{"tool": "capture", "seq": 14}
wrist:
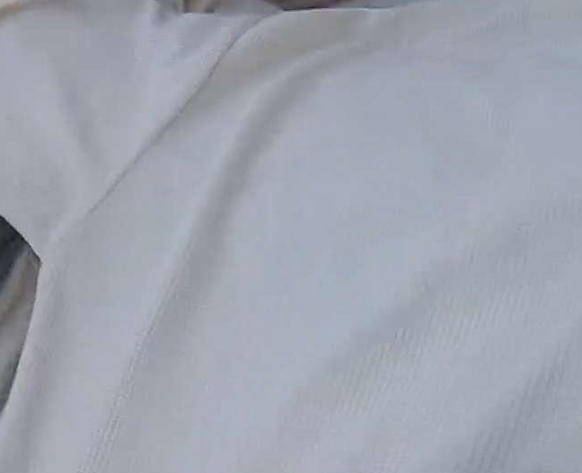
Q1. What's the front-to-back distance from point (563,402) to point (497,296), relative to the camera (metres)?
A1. 0.042 meters farther.

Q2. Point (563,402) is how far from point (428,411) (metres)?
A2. Best guess: 0.044 meters.

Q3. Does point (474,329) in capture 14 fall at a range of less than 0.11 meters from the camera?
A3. nope

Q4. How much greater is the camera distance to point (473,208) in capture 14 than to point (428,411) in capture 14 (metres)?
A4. Around 0.053 meters, I think.

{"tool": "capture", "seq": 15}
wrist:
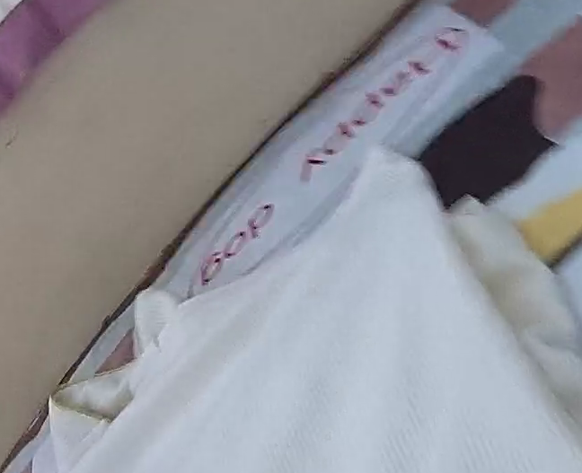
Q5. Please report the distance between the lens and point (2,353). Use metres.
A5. Around 0.638 meters.

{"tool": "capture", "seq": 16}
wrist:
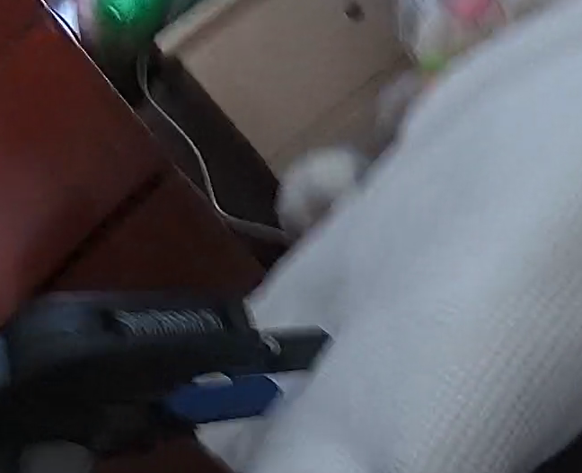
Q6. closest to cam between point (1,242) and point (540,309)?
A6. The closer one is point (540,309).

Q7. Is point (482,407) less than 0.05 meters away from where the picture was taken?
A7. nope

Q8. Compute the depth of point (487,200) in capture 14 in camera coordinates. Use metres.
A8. 0.252 meters or so.

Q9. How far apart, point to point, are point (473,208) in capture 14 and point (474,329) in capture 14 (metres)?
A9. 0.060 meters or so.

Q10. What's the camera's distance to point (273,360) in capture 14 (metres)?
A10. Roughly 0.254 meters from the viewpoint.

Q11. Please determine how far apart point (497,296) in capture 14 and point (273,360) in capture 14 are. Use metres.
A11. Estimated: 0.090 meters.

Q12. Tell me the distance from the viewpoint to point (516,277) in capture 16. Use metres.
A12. Roughly 0.126 meters.

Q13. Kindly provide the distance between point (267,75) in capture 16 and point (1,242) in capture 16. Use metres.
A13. Straight line: 0.379 meters.

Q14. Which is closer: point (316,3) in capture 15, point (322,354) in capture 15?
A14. Point (322,354) in capture 15 is the nearer one.

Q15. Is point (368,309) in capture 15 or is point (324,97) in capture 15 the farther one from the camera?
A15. It would be point (324,97) in capture 15.

